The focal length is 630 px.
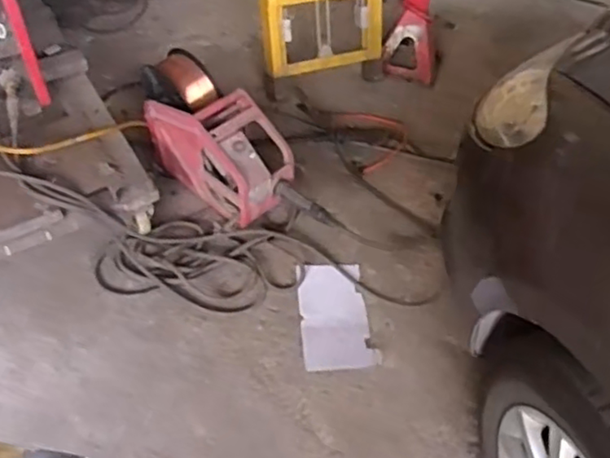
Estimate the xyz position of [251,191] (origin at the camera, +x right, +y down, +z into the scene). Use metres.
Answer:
(-0.143, -0.101, 1.695)

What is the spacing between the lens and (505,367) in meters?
1.159

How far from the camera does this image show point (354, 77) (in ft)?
7.871

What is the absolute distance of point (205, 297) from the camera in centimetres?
164.8

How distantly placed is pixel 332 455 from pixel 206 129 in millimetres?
865

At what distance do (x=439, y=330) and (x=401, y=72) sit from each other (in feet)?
3.629

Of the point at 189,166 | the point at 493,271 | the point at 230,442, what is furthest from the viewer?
the point at 189,166

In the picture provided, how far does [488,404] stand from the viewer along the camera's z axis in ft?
3.996

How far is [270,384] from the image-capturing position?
151.9 cm

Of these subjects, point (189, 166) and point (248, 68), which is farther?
point (248, 68)

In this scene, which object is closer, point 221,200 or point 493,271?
point 493,271

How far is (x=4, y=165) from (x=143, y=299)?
498 millimetres

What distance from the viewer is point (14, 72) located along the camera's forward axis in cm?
167.5

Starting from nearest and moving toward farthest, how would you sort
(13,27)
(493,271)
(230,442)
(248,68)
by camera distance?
(493,271) < (230,442) < (13,27) < (248,68)

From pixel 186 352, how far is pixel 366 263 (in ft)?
1.836

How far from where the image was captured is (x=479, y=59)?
2.528 m

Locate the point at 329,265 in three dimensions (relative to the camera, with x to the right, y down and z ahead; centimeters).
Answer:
(6.7, 9.9, 173.9)

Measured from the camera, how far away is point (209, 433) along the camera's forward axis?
1438 millimetres

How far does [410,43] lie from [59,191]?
136.4cm

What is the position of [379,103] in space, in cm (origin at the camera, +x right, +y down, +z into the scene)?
(28.0, -47.2, 238.9)

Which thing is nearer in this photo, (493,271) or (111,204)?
(493,271)

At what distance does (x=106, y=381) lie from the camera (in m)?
1.480

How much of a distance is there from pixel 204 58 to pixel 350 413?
1.589 metres
